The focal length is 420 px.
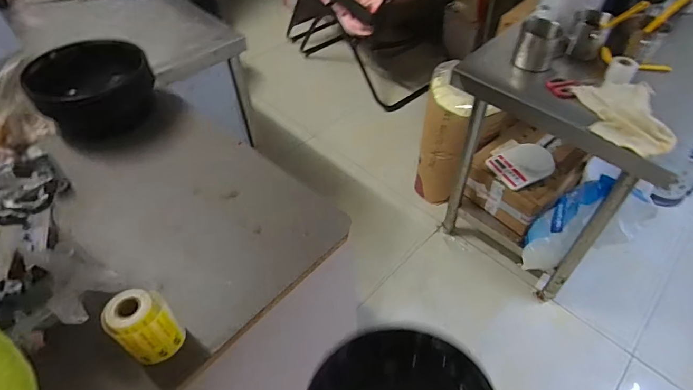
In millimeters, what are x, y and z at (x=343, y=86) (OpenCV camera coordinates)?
(-14, -606, 2346)

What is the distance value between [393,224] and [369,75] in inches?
37.15

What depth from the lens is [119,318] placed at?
1.877ft

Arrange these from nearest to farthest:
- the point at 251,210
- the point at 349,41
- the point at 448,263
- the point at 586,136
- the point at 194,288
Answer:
the point at 194,288 → the point at 251,210 → the point at 586,136 → the point at 448,263 → the point at 349,41

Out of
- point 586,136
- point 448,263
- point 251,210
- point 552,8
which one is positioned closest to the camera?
point 251,210

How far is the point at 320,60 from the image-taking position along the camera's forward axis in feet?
8.091

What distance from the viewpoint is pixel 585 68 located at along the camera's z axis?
46.24 inches

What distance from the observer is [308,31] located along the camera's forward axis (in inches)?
92.53

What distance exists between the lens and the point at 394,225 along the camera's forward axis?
63.29 inches

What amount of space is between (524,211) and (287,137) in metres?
0.863

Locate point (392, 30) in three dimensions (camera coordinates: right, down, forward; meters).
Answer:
(0.254, -0.889, 2.244)

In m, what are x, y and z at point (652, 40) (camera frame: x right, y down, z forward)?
(0.864, -0.437, 1.100)

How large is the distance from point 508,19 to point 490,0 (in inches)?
25.15

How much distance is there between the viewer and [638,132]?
35.81 inches

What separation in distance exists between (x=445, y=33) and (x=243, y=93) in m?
1.507

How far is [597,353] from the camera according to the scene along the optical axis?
54.83 inches

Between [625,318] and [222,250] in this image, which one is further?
[625,318]

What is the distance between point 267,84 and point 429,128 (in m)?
1.504

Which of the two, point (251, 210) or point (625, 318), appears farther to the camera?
point (625, 318)

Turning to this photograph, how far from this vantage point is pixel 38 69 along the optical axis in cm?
91.0

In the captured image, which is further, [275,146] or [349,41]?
[349,41]

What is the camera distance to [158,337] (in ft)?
1.918

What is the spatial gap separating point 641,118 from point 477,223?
0.728m
